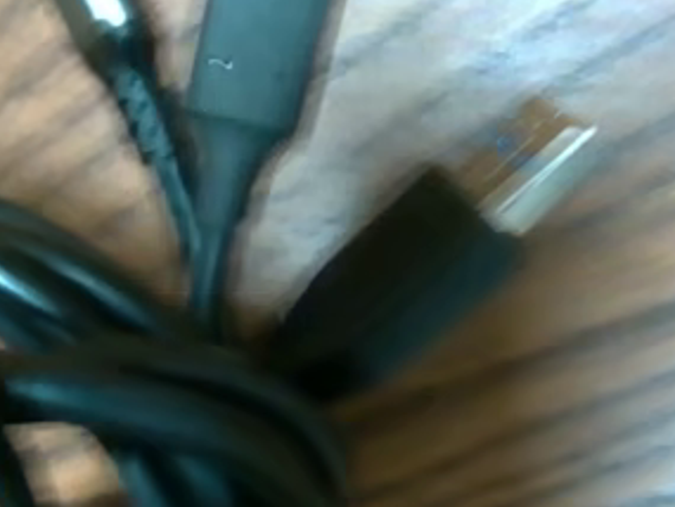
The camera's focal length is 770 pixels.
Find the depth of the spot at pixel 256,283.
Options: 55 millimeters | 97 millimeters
97 millimeters
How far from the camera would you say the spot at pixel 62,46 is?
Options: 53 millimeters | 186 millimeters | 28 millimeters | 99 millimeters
99 millimeters
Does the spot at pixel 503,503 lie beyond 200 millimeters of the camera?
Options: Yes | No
No
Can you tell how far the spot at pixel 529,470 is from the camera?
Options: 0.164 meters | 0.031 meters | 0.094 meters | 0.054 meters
0.094 meters
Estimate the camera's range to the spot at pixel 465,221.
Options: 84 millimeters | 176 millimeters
84 millimeters
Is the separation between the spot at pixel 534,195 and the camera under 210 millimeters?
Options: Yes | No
Yes
